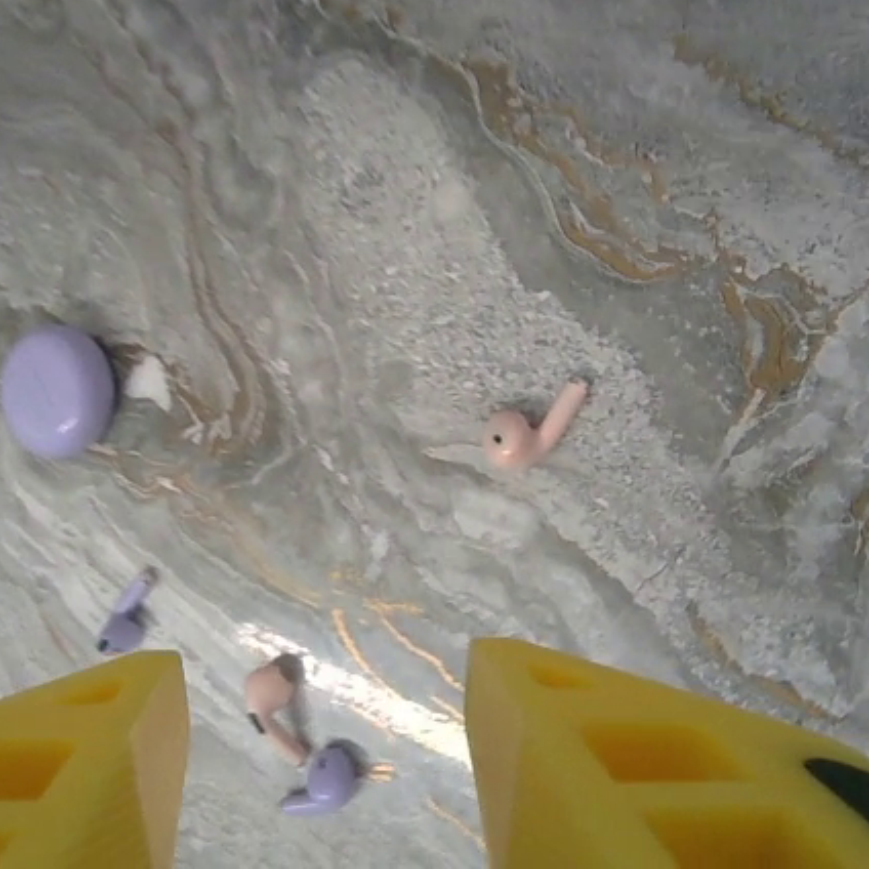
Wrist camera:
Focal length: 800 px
Query: Counting the lilac earbud located at (335,771) and the purple disc located at (60,388), how many lie further right in the image than the purple disc located at (60,388): none or one?
Result: One.
Query: If you cropped rows off the bottom of the photo one at a time, which of the lilac earbud located at (335,771) or the purple disc located at (60,388) would disappear first?
Result: The lilac earbud.
Query: A person stands across from the camera looking straight at it. To that person, is the lilac earbud located at (335,771) on the right or left side of the purple disc located at (60,388)?
Result: Left.
